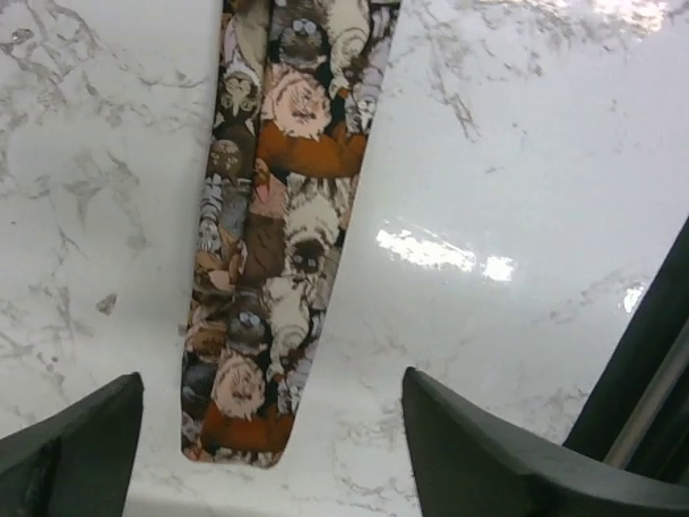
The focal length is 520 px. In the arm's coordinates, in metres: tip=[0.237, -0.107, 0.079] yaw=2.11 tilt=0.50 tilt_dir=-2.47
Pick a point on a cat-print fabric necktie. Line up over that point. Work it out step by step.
Cat-print fabric necktie: at (302, 62)
Where the gripper would land: (282, 313)
Gap right in the picture ~ 0.006 m
Gap up in the picture ~ 0.088 m
Picture right, in the arm's axes = (cos(yaw), sin(yaw)) = (cos(2.11), sin(2.11)) = (-0.513, 0.858)
Picture up, in the arm's axes = (-sin(yaw), cos(yaw)) = (-0.858, -0.513)
Move = gap right * picture right + gap up * picture up = 0.006 * (-0.513, 0.858) + 0.088 * (-0.858, -0.513) = (-0.079, -0.040) m
Goal = tip + move = (0.237, -0.107) + (-0.079, -0.040) = (0.158, -0.147) m
Length of the move = sqrt((-0.079)**2 + (-0.040)**2) = 0.089 m
Lined up already (within 0.02 m)? 0.089 >= 0.02, so no
